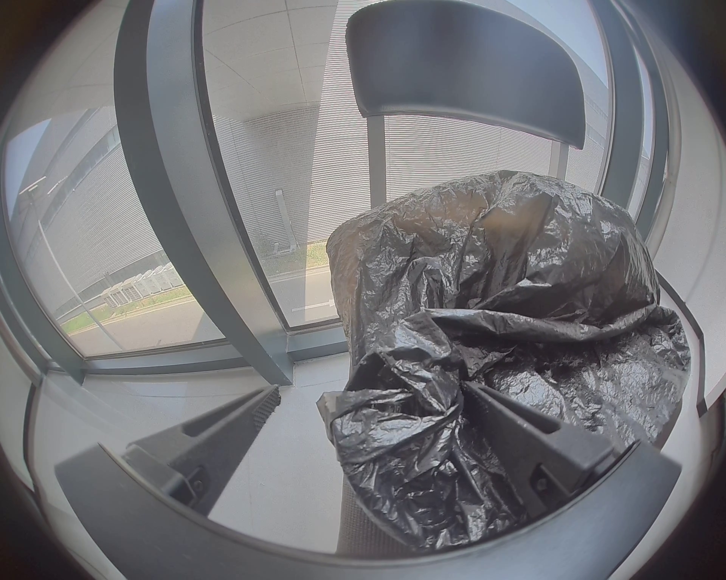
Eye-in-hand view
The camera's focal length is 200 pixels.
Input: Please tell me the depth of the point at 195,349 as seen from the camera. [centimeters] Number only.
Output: 55.7
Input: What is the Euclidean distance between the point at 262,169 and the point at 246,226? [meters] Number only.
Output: 0.126
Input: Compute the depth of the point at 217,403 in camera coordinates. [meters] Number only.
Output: 0.499
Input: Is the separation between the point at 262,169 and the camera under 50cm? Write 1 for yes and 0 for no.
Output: 1
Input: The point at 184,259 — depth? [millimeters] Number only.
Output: 225
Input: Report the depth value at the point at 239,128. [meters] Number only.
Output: 0.247
